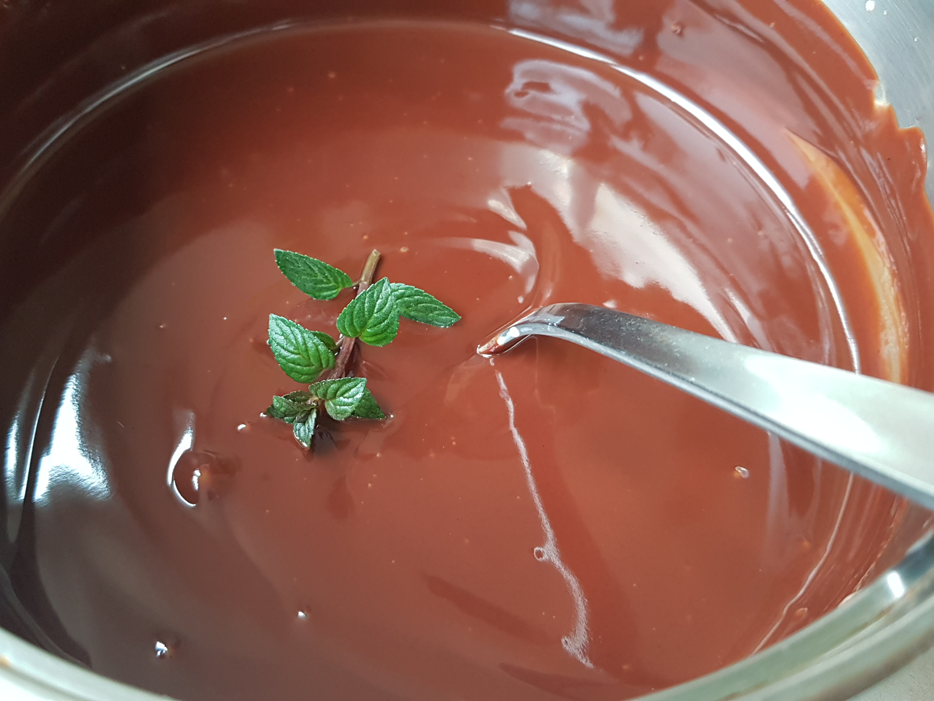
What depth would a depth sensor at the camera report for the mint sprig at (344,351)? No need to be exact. about 17cm
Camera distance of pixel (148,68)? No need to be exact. about 20cm
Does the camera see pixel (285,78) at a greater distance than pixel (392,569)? yes
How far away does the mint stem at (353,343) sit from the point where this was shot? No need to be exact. about 17cm
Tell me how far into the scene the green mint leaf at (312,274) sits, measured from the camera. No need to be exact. about 18cm
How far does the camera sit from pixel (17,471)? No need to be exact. about 17cm
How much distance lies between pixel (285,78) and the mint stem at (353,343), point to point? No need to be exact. about 7cm
